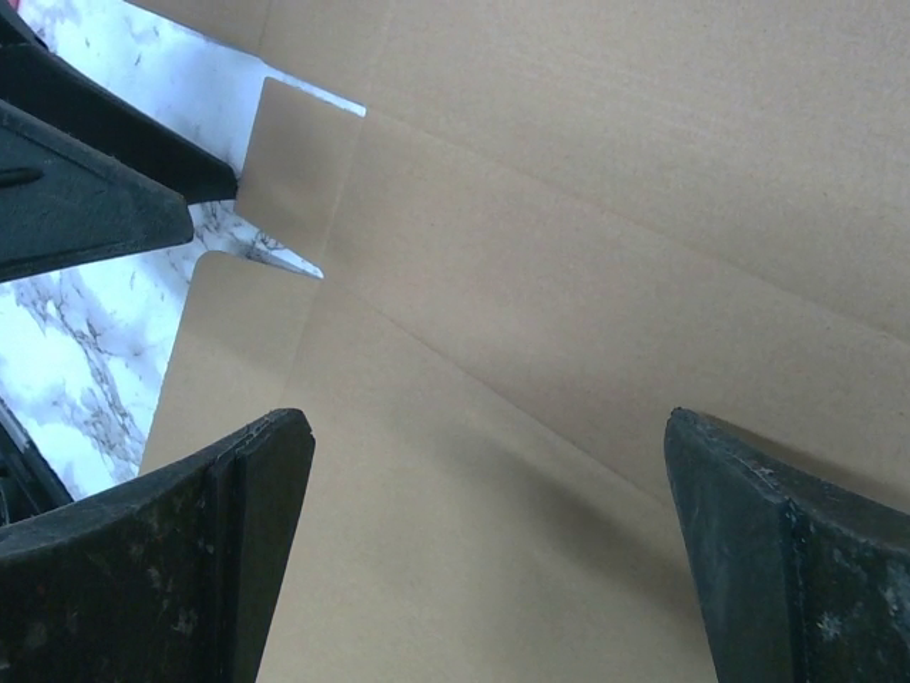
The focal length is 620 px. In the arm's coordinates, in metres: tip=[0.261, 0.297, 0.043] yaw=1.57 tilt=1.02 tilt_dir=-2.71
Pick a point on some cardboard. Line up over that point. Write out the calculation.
Cardboard: at (740, 209)
Going straight down, the gripper lands at: (547, 413)
Gap right in the picture ~ 0.053 m
Gap up in the picture ~ 0.050 m
Picture right, in the arm's axes = (cos(yaw), sin(yaw)) = (cos(1.57), sin(1.57)) = (0.001, 1.000)
Picture up, in the arm's axes = (-sin(yaw), cos(yaw)) = (-1.000, 0.001)
Move = gap right * picture right + gap up * picture up = 0.053 * (0.001, 1.000) + 0.050 * (-1.000, 0.001) = (-0.050, 0.053) m
Goal = tip + move = (0.261, 0.297) + (-0.050, 0.053) = (0.211, 0.350) m
Distance to move = sqrt((-0.050)**2 + 0.053**2) = 0.073 m
Already lined up (within 0.02 m)? 0.073 >= 0.02, so no
